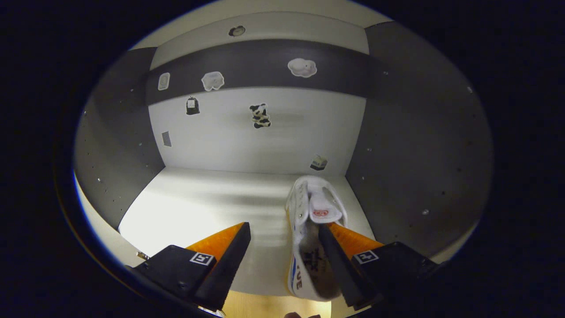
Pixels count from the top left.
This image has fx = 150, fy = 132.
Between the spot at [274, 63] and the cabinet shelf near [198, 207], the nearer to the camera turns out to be the spot at [274, 63].
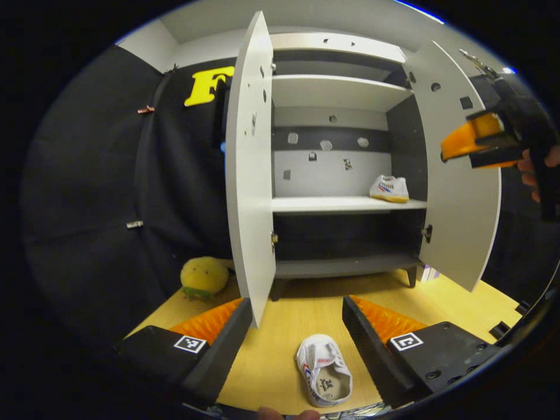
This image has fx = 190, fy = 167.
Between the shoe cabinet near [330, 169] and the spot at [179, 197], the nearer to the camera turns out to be the shoe cabinet near [330, 169].
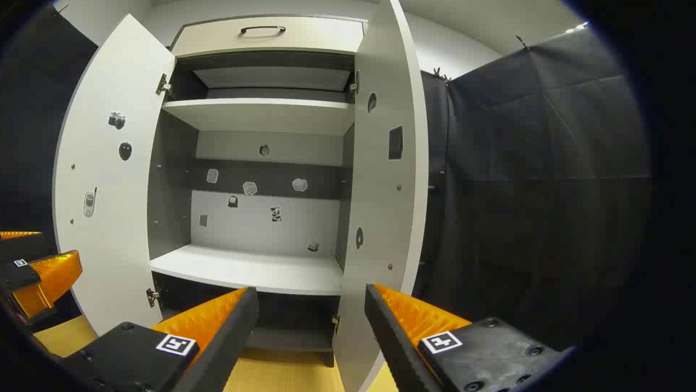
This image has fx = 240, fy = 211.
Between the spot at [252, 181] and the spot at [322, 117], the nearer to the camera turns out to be the spot at [322, 117].
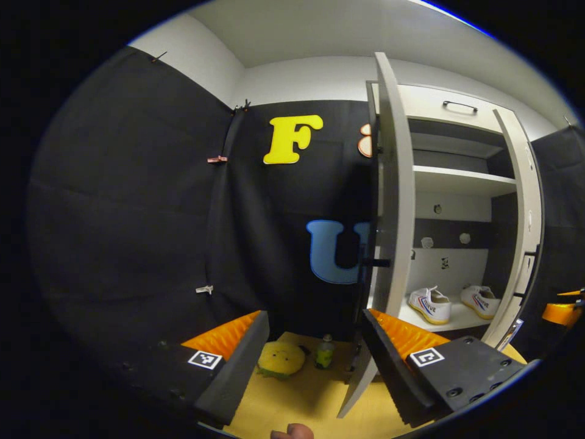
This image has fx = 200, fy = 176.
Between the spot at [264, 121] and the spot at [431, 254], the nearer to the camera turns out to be the spot at [431, 254].
